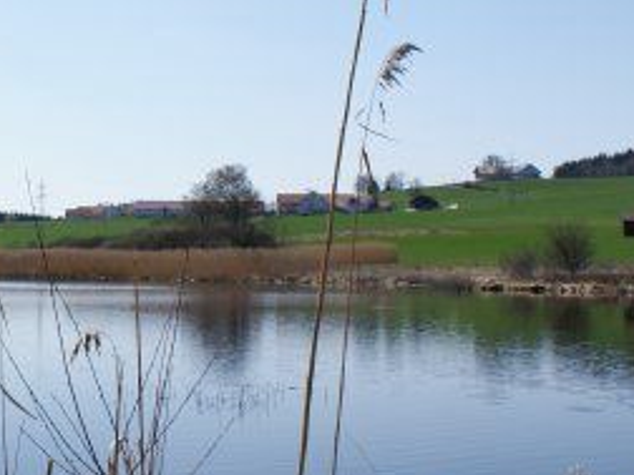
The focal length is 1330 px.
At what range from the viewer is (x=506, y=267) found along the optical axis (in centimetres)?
4749

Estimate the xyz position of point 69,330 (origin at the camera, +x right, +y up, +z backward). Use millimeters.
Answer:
(-4270, -1616, -22771)

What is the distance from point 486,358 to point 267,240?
20498 millimetres

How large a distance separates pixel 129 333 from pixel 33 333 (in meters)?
2.09

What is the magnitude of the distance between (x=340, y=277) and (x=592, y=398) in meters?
27.0

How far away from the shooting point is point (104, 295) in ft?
127

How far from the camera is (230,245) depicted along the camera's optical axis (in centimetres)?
4346

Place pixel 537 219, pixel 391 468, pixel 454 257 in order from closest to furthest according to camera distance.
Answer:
pixel 391 468
pixel 454 257
pixel 537 219

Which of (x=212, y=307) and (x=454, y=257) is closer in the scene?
(x=212, y=307)

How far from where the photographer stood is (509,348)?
24202 mm

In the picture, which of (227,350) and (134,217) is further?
(134,217)

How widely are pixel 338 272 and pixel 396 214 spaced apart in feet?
76.4

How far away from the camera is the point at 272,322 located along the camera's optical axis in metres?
28.7

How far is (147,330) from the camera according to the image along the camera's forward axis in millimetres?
24863

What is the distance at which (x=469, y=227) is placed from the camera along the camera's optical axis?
6193 cm

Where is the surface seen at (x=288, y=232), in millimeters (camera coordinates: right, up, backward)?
(-1287, 229, -57602)

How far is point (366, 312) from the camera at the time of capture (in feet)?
109

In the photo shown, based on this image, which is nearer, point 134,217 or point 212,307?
point 212,307

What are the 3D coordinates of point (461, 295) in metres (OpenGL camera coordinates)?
(4.36, -1.75, -42.21)

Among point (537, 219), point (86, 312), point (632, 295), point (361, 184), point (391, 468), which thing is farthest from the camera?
point (537, 219)

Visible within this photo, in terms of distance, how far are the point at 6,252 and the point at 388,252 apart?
14.3 meters

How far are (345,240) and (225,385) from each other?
31.5 m

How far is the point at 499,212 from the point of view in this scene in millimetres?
67842
